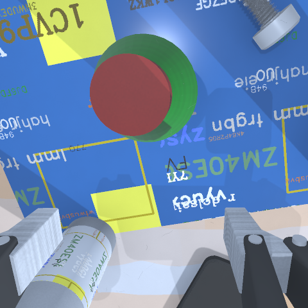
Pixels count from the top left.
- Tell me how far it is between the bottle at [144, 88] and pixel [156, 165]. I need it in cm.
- 13 cm
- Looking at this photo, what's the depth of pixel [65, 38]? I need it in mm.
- 199 mm
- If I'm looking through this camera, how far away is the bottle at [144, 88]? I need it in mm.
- 91 mm
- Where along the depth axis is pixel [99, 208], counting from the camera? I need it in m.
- 0.24 m
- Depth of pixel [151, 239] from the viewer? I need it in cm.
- 25 cm
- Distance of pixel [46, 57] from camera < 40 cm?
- yes
